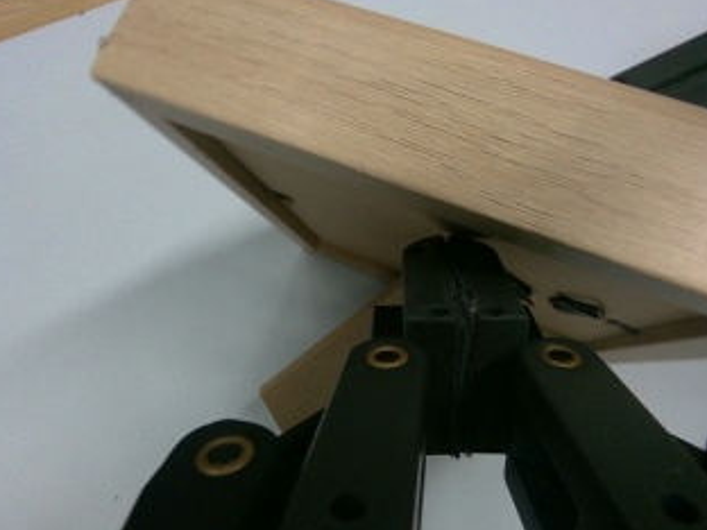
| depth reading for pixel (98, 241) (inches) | 8.2 |
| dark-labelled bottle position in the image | no dark-labelled bottle in this image |
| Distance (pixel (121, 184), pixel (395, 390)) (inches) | 7.9 |
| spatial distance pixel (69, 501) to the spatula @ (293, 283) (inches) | not found |
